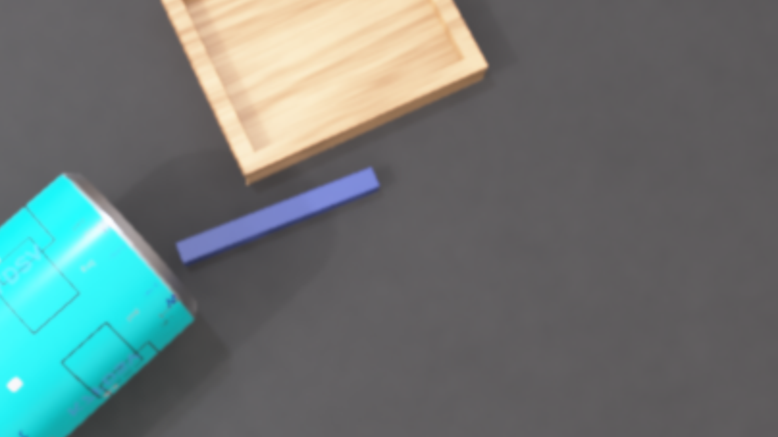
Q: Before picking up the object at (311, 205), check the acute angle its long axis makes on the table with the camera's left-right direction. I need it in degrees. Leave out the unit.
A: 23
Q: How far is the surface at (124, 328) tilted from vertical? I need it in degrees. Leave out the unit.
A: 41
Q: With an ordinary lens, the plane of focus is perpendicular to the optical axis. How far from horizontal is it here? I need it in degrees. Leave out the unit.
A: 14
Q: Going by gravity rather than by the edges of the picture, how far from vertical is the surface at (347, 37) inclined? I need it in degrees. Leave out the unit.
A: 90
